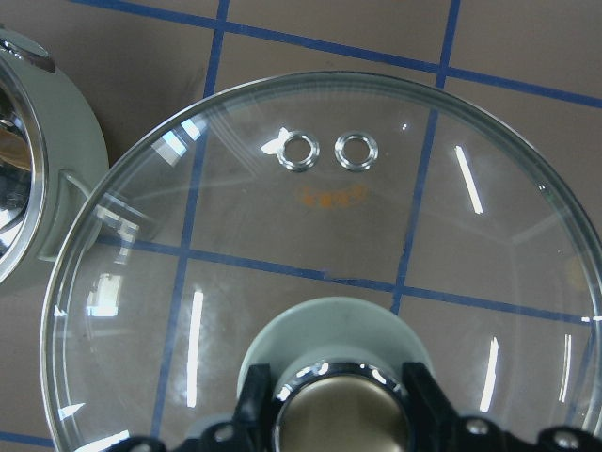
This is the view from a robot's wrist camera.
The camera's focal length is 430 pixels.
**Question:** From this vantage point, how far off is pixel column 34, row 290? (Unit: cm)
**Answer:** 46.4 cm

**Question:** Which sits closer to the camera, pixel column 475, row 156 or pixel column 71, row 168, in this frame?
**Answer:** pixel column 475, row 156

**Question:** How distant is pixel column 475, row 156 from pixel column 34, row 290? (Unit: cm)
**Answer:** 46.5 cm

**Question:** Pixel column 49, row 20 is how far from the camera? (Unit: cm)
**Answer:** 43.6 cm

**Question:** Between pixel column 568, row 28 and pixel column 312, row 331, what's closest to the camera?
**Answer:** pixel column 312, row 331

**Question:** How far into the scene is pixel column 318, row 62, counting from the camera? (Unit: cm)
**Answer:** 45.1 cm

